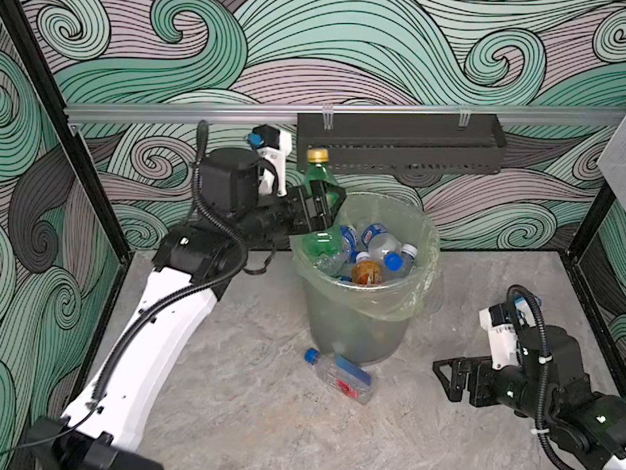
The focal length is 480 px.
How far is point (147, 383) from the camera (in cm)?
46.3
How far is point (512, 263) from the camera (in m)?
1.21
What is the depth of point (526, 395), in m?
0.62
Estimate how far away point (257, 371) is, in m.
1.01
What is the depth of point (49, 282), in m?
0.96
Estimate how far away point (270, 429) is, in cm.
92.7
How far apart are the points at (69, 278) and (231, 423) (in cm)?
48.0
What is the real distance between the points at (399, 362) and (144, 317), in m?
0.67
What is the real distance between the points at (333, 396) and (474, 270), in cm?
50.6
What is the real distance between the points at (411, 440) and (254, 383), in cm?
33.8
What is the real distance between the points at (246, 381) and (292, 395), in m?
0.10
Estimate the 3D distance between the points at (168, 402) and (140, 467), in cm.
47.7
